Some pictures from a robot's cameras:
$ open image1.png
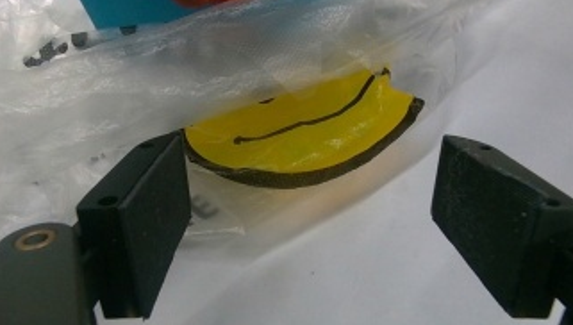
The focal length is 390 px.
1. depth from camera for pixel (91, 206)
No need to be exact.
70 millimeters
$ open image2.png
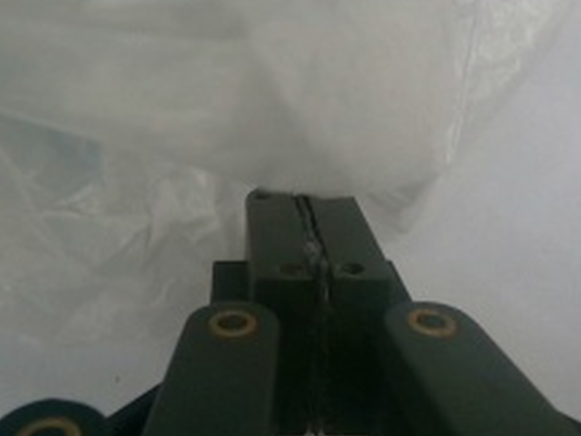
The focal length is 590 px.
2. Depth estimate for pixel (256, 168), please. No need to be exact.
120 millimeters
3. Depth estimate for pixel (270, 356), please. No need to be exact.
65 millimeters
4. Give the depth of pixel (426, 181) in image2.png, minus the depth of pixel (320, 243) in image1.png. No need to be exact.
-30 millimeters
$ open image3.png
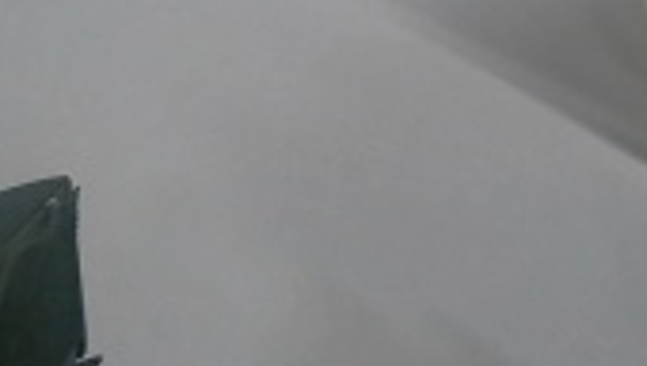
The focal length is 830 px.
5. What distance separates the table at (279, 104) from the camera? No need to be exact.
169 millimeters
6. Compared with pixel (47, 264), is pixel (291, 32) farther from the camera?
yes
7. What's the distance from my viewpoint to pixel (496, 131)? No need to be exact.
164 millimeters
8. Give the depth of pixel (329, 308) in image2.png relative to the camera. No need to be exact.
78 millimeters
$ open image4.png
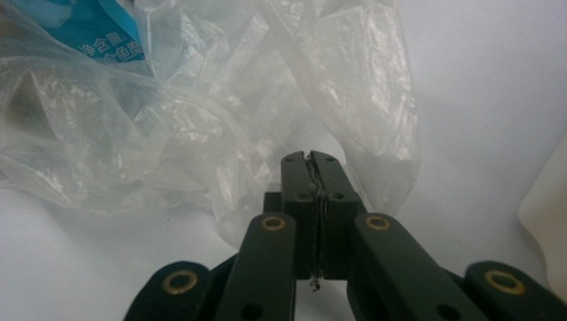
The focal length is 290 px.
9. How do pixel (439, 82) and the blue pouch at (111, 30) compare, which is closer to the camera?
the blue pouch at (111, 30)
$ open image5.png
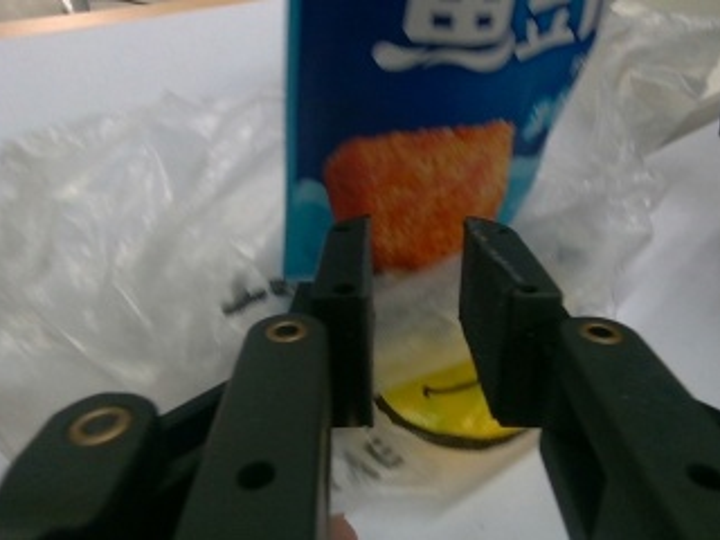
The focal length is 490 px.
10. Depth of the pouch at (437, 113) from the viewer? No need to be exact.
151 millimeters
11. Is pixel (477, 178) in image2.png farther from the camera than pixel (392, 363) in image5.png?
no
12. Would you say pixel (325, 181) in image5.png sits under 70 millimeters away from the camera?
no
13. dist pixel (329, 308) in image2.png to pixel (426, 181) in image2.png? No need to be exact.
52 millimeters
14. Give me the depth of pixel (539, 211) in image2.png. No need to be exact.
123 millimeters
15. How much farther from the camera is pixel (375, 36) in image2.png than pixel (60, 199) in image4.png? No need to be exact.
25 millimeters
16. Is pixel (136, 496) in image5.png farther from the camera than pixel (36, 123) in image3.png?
no
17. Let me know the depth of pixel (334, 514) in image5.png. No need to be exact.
177 millimeters
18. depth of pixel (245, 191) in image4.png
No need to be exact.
97 millimeters
